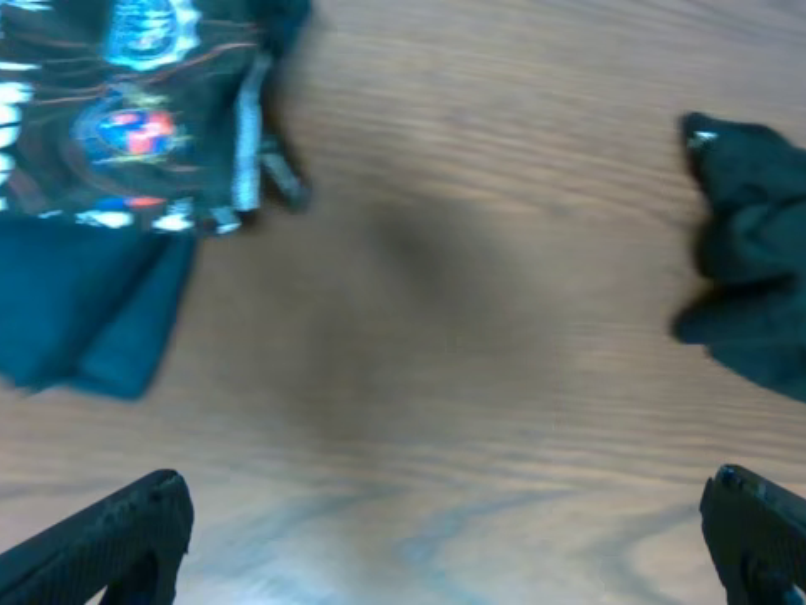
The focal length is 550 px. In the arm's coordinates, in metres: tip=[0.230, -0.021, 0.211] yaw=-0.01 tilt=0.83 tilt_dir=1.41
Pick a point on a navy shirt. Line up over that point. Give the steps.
Navy shirt: at (59, 185)
Going straight down, the gripper lands at: (380, 506)
Offset right in the picture ≈ -0.153 m
Offset up in the picture ≈ 0.129 m
Picture right, in the arm's axes = (cos(yaw), sin(yaw)) = (cos(-0.01), sin(-0.01)) = (1.000, -0.010)
Picture up, in the arm's axes = (-sin(yaw), cos(yaw)) = (0.010, 1.000)
Move = offset right · picture right + offset up · picture up = -0.153 · (1.000, -0.010) + 0.129 · (0.010, 1.000) = (-0.152, 0.131) m
Target = tip + move = (0.230, -0.021) + (-0.152, 0.131) = (0.078, 0.110) m
Distance to move = √((-0.152)² + 0.131²) = 0.201 m
Already lined up (within 0.02 m)? 0.201 ≥ 0.02, so no
